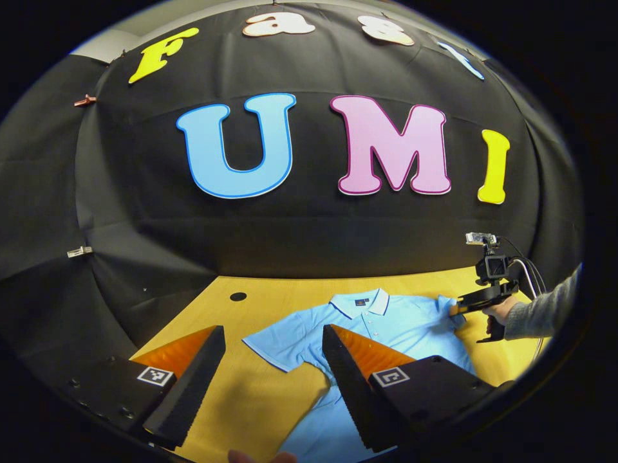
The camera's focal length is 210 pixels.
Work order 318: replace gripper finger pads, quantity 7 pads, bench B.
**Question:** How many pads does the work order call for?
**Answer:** 7 pads

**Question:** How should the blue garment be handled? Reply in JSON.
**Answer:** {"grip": "gently pinch the fabric at an edge", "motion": "lift slowly and keep it smooth", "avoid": "pulling hard or snagging"}

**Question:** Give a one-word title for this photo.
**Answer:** Folding

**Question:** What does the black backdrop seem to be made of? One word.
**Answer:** Fabric

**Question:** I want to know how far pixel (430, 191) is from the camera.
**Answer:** 50.8 cm.

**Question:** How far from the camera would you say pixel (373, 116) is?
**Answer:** I'd say 44.5 cm.

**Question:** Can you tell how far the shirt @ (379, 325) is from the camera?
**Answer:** Somewhere near 42.2 cm.

